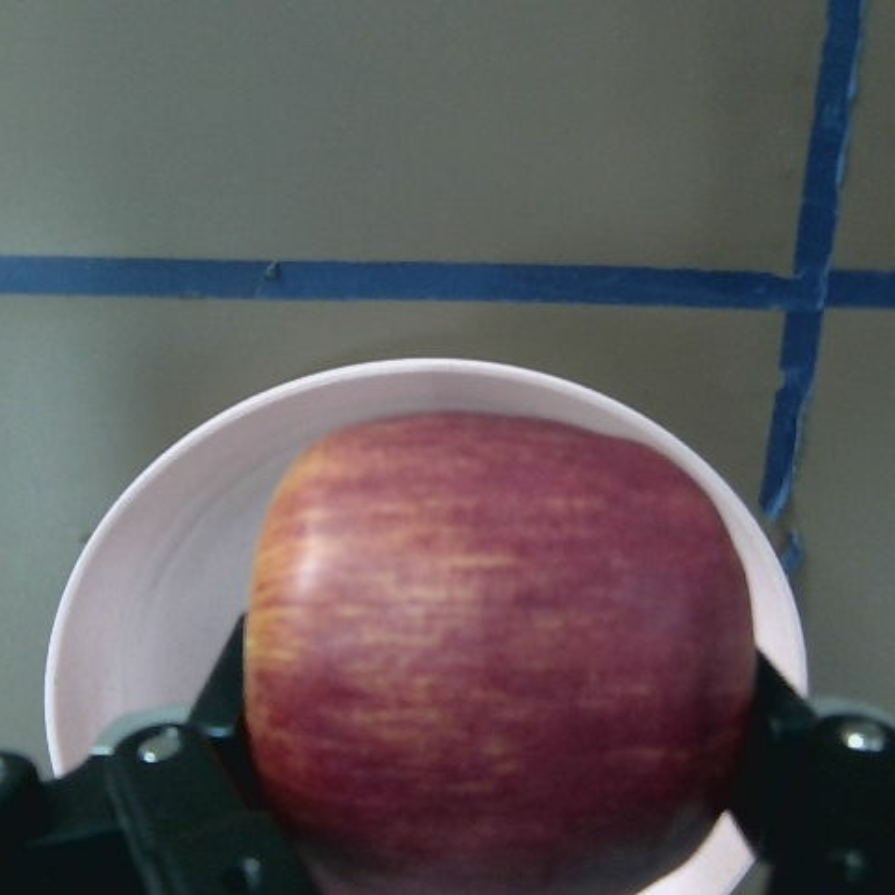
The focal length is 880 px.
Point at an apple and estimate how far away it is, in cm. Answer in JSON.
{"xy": [499, 643], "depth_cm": 11.9}
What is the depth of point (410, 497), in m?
0.131
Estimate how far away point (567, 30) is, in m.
0.209
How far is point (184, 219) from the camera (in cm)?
21.9
